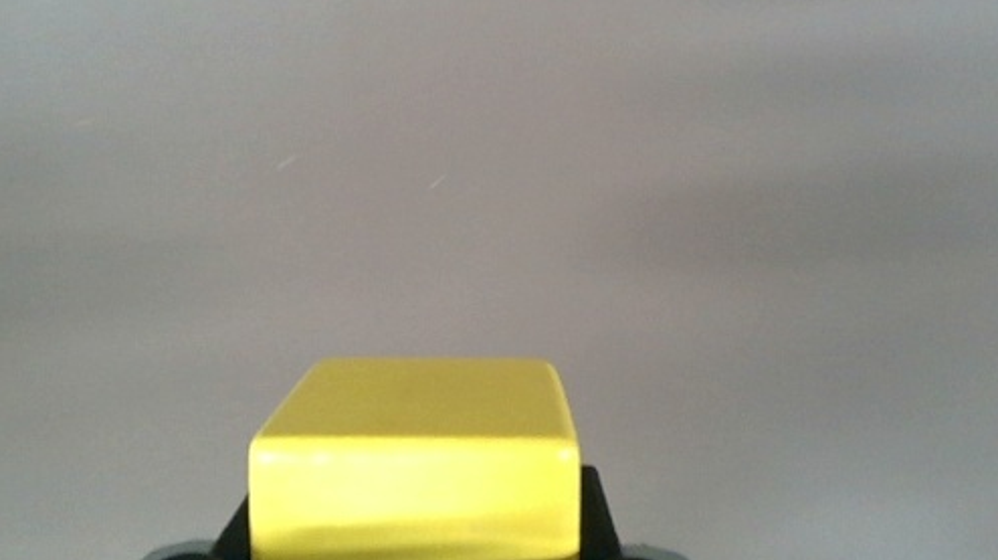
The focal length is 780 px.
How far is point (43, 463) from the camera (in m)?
0.590
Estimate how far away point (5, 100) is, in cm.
49.8
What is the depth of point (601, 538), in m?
0.127
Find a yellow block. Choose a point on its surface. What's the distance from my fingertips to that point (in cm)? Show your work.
Where the fingertips would meet: at (436, 508), depth ≈ 16.4 cm
Yellow block: at (417, 482), depth ≈ 12.6 cm
Ahead = object depth - fingertip depth = 12.6 - 16.4 = -3.8 cm
Right of the fingertips ≈ -0.1 cm
Down from the fingertips ≈ -1.8 cm
Total distance = √(ahead² + right² + down²) = √((-3.8)² + (-0.1)² + (-1.8)²) = 4.2 cm
